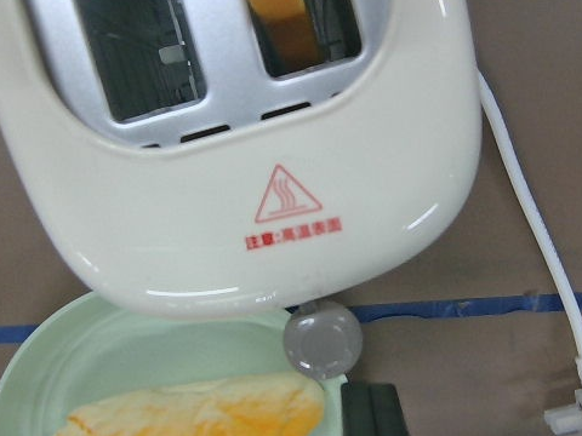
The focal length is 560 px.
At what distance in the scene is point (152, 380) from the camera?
1.021ft

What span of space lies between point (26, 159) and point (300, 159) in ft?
0.23

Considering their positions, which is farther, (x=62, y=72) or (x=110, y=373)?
(x=110, y=373)

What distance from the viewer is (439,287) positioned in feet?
1.00

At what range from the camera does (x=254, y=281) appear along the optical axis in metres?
0.15

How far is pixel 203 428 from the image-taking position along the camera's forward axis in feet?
0.90

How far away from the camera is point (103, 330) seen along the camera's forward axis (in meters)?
0.31

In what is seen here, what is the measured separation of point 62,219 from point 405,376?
22.1 cm

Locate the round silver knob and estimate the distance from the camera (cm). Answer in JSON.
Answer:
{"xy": [320, 344], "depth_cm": 17.0}

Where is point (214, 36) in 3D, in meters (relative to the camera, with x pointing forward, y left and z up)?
(0.147, 0.020, 0.047)

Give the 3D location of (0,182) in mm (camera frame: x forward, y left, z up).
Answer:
(311, 155, 19)

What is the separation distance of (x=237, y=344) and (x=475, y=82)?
0.21 m

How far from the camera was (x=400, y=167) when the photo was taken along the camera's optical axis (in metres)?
0.14

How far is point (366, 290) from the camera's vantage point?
1.006 feet

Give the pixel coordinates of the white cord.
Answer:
(536, 223)

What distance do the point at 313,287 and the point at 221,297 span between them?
0.03 metres

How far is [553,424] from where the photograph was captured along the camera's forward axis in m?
0.30

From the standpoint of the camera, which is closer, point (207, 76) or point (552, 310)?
point (207, 76)

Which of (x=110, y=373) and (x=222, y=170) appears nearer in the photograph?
(x=222, y=170)
